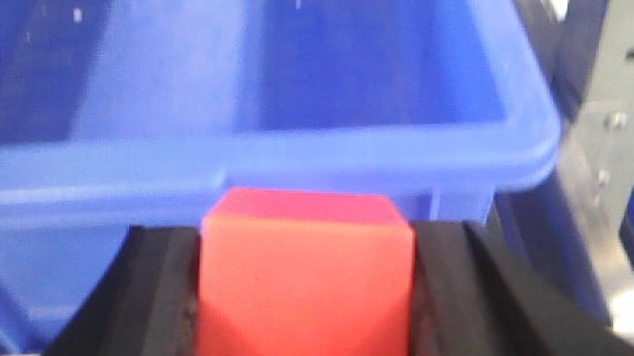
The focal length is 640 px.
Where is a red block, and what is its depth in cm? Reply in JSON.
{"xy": [307, 277], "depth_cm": 9.6}
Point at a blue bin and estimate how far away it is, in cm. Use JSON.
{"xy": [162, 4], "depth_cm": 56.7}
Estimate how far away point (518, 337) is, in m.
0.081
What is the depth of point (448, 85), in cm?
33.4
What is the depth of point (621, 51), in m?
0.380
